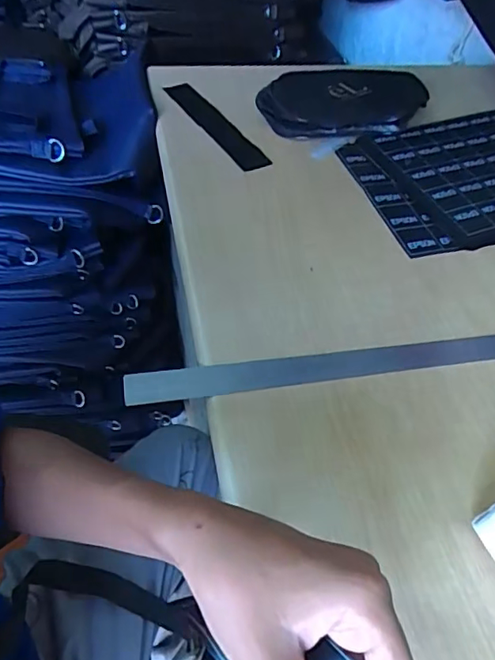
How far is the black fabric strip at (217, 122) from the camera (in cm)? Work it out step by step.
Edge pixels: (176, 85), (260, 168)
Physical size: about 15.1 cm
Size in the image = sqrt((260 - 176)^2 + (168 - 85)^2) = 118 px
Focal length: about 530 px
Distance from the camera = focal length * physical size / size in the image = 530 * 15.1 / 118 = 67.8 cm
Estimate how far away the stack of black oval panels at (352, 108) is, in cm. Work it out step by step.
Edge pixels: (256, 105), (429, 97)
Physical size: about 23.3 cm
Size in the image = sqrt((429 - 256)^2 + (105 - 97)^2) = 173 px
Distance from the camera = focal length * physical size / size in the image = 530 * 23.3 / 173 = 71.4 cm
